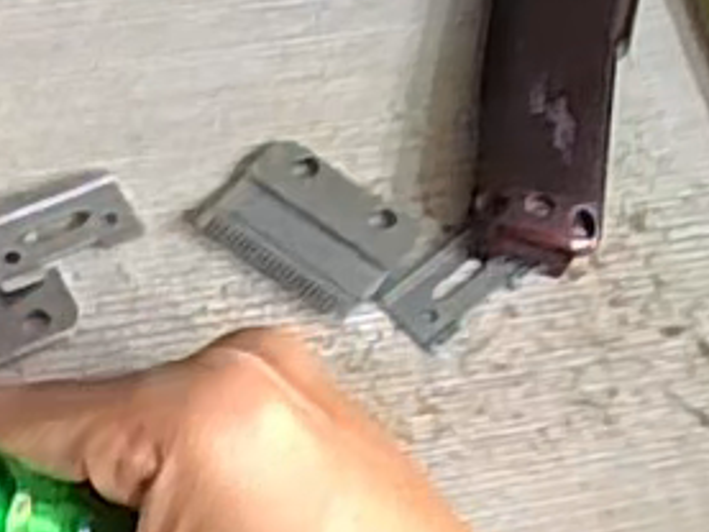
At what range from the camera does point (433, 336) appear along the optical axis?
365 mm

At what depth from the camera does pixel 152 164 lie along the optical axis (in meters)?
0.383

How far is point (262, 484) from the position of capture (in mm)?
258

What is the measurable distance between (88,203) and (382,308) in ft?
0.258

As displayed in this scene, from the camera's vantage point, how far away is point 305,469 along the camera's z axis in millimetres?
262

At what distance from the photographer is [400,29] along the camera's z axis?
1.347 ft

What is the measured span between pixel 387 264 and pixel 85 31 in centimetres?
10.7

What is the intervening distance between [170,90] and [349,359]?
0.092 meters

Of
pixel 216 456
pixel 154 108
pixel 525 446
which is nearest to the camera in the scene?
pixel 216 456

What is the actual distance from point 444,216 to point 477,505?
7.7 cm

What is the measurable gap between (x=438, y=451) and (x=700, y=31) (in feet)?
0.476

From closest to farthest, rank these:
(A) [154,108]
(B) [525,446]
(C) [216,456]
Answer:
(C) [216,456] < (B) [525,446] < (A) [154,108]

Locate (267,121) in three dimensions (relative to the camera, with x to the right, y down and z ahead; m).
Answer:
(-0.023, -0.038, 0.393)

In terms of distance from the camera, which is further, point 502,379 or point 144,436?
point 502,379

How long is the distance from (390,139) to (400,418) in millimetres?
80

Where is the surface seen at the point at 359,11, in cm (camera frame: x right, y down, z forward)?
(0.1, -6.9, 41.3)

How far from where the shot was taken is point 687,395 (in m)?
0.364

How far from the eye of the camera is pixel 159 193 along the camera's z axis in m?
0.378

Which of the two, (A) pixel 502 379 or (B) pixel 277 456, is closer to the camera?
(B) pixel 277 456

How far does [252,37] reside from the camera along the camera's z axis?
0.406 metres

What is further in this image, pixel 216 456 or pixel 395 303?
pixel 395 303

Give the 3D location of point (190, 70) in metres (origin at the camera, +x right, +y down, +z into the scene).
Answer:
(-0.044, -0.052, 0.400)

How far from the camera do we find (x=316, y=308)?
0.364 metres
